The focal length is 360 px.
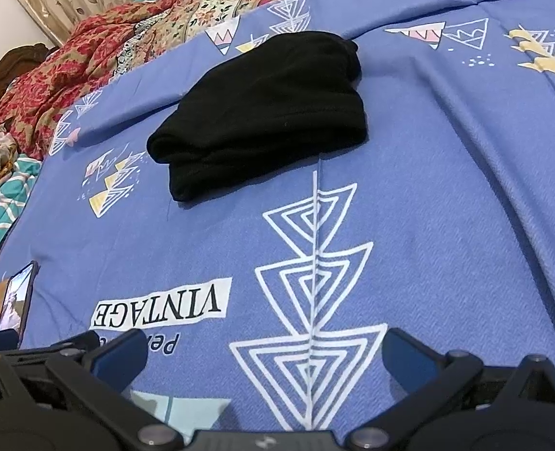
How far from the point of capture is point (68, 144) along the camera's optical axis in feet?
2.027

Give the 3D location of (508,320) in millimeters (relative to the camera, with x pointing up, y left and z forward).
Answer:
(-45, -114, 142)

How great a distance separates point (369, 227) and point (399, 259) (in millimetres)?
31

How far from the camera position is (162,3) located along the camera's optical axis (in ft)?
2.940

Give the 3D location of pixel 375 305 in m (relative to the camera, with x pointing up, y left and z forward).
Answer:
(-0.041, -0.052, 0.176)

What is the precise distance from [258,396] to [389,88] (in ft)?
0.898

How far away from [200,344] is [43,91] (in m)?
0.932

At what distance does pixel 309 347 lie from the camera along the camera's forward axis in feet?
0.579

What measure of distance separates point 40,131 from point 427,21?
0.862 m

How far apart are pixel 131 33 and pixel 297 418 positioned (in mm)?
832

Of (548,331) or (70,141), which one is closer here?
(548,331)

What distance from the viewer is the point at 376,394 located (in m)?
0.145

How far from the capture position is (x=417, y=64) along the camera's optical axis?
0.305 meters

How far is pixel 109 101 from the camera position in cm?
59.4

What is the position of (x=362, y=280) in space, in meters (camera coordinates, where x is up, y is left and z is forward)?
(-0.030, -0.047, 0.189)

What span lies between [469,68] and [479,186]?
0.506ft

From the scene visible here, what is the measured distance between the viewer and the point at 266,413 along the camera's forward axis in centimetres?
16.0

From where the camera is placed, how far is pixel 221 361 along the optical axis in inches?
7.56

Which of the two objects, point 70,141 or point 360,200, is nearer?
point 360,200

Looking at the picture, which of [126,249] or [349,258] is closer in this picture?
[349,258]

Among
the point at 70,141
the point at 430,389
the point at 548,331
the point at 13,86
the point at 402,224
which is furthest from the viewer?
the point at 13,86

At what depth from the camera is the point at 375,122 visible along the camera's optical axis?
271 millimetres

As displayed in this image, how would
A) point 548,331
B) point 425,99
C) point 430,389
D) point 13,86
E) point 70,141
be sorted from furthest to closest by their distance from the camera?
point 13,86, point 70,141, point 425,99, point 548,331, point 430,389
